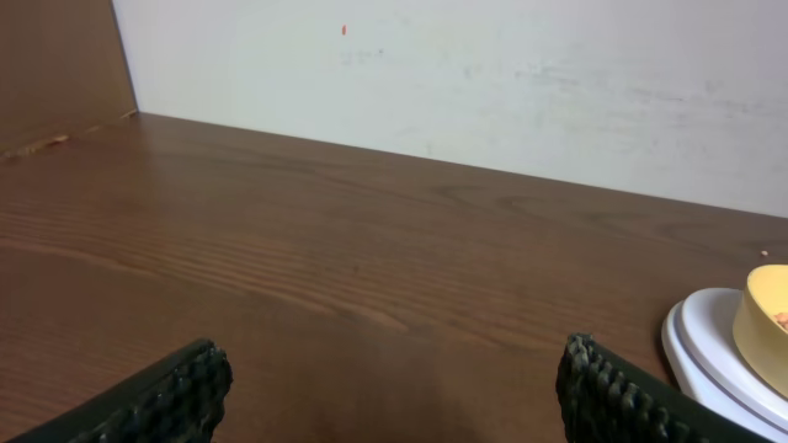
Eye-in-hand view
End effector frame, image vertical: up or down toward the white digital scale near (718,379)?
Answer:
down
how much further forward from fingertips to the white digital scale near (718,379)
Use centimetres. Digits only.
Answer:
12.5
quick check: the white digital scale near (718,379) left or right of the tool tip
Answer:
right
